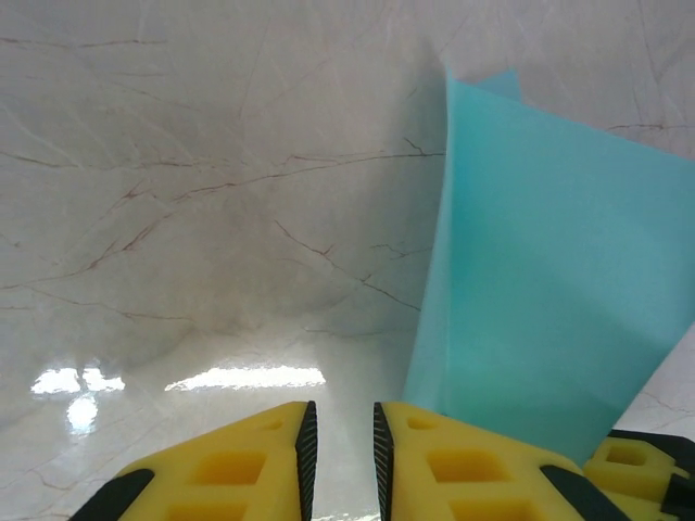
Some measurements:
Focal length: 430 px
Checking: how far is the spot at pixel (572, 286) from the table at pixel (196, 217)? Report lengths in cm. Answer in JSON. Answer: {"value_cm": 12.0}
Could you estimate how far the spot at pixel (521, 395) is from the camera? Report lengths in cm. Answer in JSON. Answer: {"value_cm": 14.6}
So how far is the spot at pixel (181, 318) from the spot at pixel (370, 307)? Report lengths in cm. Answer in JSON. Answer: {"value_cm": 5.2}
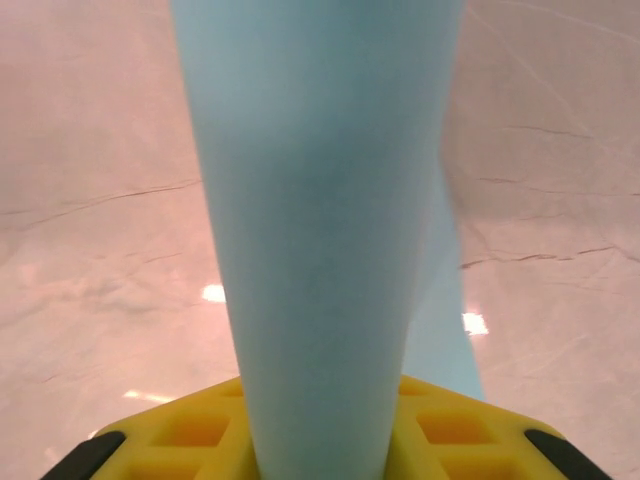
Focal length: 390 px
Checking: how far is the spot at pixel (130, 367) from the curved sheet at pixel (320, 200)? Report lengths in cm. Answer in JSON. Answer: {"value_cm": 18.0}
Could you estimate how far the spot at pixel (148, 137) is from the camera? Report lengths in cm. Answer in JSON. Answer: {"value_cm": 14.7}
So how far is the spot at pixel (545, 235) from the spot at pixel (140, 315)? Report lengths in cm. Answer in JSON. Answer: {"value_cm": 16.6}
